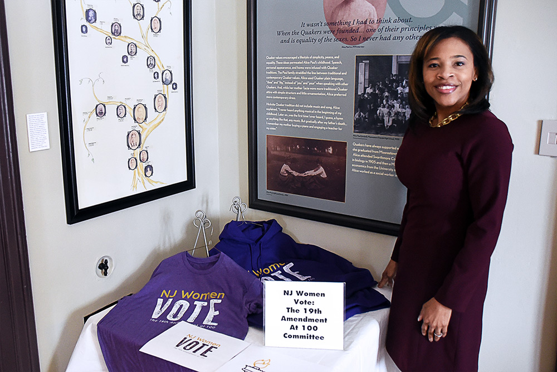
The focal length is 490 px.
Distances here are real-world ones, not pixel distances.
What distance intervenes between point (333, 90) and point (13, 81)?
3.37ft

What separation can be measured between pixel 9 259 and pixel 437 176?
122 cm

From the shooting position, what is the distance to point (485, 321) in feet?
5.37

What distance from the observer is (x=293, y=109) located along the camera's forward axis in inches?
74.3

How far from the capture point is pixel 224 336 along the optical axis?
140 cm

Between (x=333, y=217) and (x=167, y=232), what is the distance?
67 centimetres

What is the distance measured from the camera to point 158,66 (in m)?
1.81

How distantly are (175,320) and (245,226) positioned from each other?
19.2 inches

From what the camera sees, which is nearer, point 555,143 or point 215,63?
point 555,143

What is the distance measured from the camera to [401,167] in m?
1.42

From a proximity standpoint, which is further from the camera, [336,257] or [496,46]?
[336,257]

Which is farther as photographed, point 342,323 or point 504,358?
point 504,358

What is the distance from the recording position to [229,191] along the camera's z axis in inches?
85.7

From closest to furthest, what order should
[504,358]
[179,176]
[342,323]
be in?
[342,323], [504,358], [179,176]

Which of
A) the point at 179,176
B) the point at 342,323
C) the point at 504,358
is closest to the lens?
the point at 342,323

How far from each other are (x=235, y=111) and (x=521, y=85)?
1.10 m

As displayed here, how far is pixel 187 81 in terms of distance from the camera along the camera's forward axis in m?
1.93

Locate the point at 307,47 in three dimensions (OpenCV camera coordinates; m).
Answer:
(0.11, -0.51, 1.80)

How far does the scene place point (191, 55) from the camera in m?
1.93

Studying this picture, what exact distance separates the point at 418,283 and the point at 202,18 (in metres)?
1.34

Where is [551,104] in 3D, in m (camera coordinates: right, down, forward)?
(0.80, -0.24, 1.42)

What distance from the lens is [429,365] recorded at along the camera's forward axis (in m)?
1.35

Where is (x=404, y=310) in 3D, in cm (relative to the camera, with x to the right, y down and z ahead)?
(36, 35, 139)
